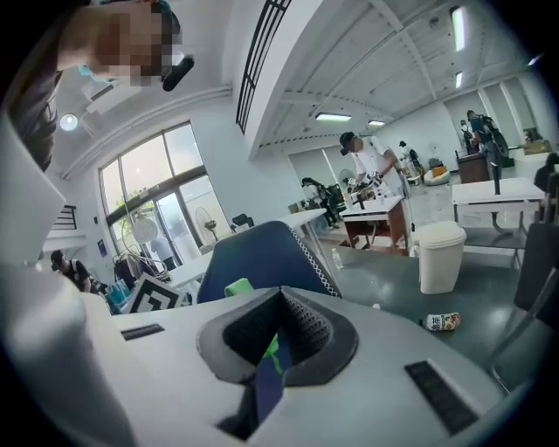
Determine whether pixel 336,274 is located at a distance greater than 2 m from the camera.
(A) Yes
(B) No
(B)

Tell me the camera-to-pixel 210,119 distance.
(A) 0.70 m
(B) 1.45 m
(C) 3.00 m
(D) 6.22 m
(C)

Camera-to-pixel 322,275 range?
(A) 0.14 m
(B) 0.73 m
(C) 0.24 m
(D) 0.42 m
(C)

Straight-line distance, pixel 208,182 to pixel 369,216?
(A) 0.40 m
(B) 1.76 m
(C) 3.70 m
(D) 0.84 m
(C)

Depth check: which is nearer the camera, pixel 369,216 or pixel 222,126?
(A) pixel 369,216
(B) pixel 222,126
(A)

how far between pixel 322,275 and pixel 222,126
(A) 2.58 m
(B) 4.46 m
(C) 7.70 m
(B)

